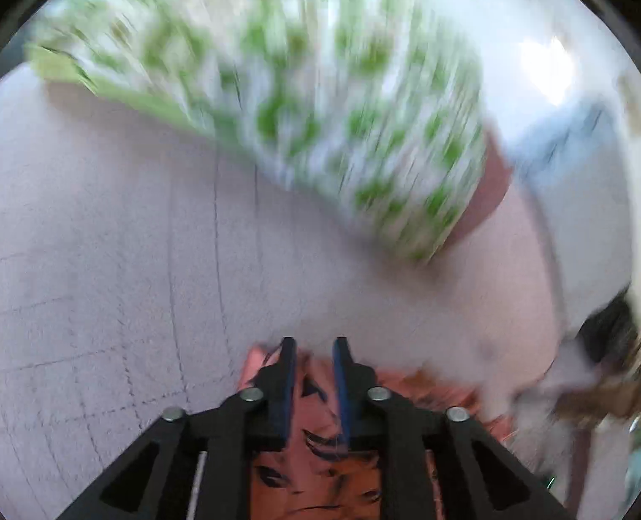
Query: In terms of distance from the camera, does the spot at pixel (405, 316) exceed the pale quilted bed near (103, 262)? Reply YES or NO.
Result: YES
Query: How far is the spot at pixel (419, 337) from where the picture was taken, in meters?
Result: 0.360 meters
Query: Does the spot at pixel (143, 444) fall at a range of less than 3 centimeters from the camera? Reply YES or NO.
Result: NO
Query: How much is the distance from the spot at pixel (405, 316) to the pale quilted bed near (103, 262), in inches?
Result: 14.1 inches
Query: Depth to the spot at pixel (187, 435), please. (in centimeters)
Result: 5.5 centimeters
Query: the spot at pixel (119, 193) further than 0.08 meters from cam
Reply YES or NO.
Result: YES
